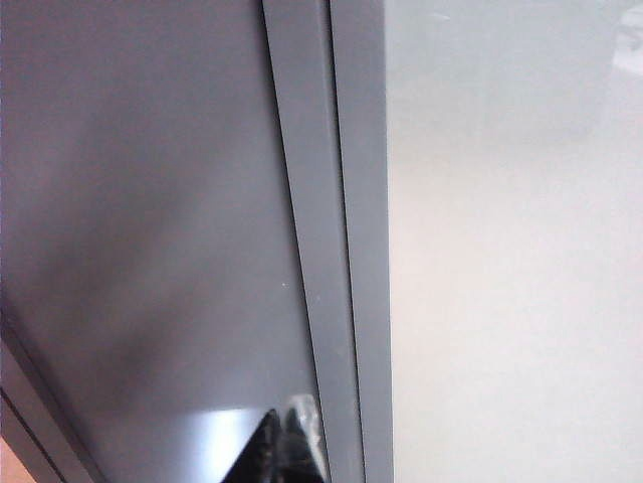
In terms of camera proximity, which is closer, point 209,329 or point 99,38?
point 99,38

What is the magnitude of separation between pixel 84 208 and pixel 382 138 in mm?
177

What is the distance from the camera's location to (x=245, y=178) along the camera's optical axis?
263mm

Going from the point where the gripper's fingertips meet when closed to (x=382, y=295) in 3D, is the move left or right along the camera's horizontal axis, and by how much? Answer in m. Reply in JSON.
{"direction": "right", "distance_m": 0.046}

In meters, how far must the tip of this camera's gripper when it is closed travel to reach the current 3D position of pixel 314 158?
0.178

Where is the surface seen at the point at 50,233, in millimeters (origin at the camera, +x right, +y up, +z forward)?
(-167, 4, 277)

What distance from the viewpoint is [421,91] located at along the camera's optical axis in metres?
0.257

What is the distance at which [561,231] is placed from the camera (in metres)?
0.309

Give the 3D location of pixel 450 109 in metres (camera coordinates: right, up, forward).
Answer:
(0.071, 0.075, 0.262)

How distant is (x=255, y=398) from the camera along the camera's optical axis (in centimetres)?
35.9

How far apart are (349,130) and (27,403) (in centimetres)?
30.1

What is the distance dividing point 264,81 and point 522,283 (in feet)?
0.749

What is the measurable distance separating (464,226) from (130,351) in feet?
0.820

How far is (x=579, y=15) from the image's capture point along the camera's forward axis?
0.236m

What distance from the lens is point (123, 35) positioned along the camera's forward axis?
0.221 m

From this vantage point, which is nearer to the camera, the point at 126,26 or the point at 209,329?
the point at 126,26

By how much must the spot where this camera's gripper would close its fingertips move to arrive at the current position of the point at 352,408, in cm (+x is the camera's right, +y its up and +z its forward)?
(2.8, -9.4, 26.1)

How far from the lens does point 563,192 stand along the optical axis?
0.293 m

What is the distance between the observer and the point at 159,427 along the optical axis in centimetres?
37.0

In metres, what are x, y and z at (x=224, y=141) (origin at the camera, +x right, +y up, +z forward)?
(-0.056, 0.054, 0.251)

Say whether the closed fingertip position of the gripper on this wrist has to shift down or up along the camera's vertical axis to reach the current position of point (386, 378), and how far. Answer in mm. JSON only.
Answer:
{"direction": "down", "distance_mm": 67}

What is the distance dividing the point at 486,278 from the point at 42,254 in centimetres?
29.4

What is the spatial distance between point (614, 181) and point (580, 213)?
2.7 centimetres

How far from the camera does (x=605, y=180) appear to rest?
0.289 m
